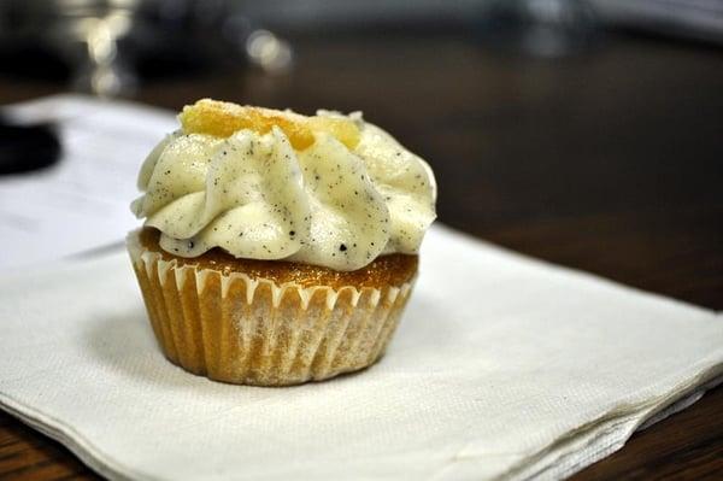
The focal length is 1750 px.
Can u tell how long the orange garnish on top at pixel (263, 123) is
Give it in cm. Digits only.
4.0
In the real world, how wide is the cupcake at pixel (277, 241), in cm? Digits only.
6.9
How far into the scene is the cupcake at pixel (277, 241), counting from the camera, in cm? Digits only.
38.3
